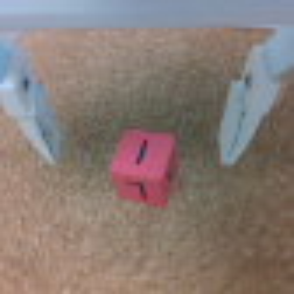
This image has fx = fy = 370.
Question: What's the minimum gripper opening that fits around the pink block, in centimeters? Reply in plain English.
Answer: 3.7 cm, roughly.

Question: Distance of the pink block from the lens, in centimeters? Reply in plain English.
Answer: Somewhere near 22.4 cm.

